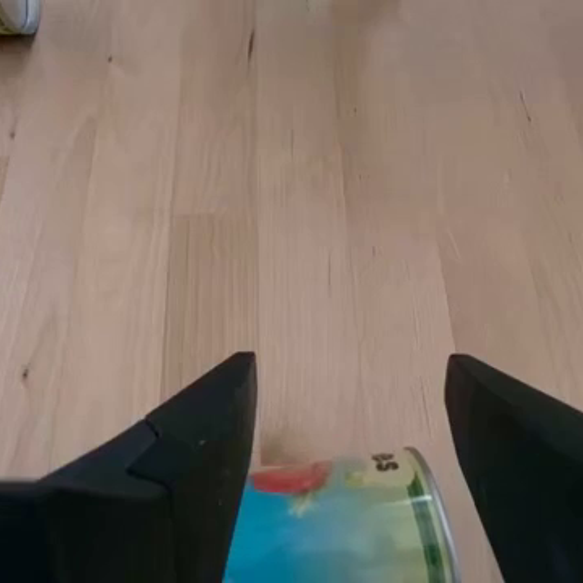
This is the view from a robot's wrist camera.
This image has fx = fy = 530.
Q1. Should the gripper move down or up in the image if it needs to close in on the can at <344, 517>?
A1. down

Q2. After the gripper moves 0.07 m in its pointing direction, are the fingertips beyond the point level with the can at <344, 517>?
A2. yes

